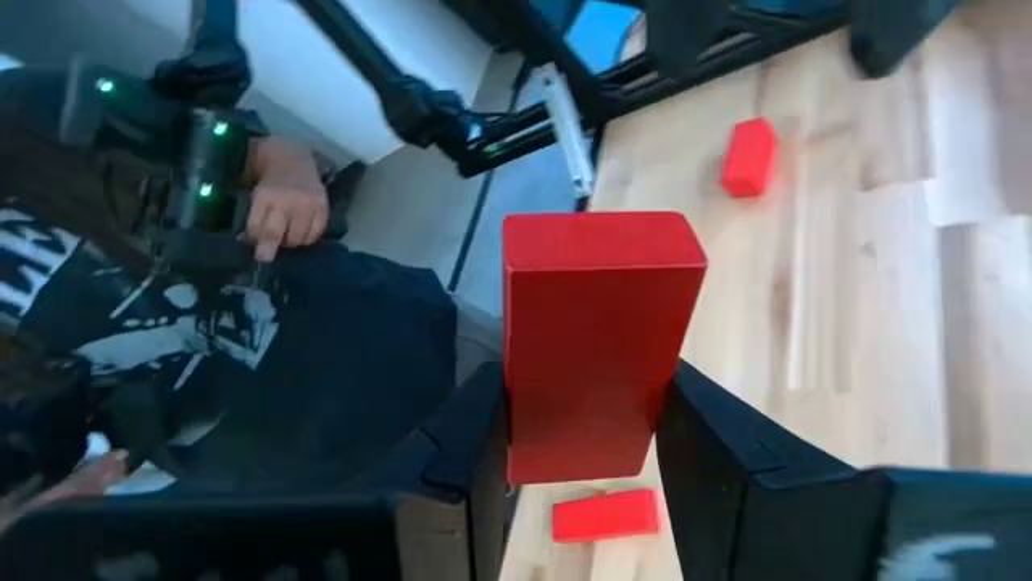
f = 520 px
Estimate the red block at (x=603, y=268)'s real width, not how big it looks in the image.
Around 1.1 inches
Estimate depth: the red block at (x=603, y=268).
Around 2.9 inches
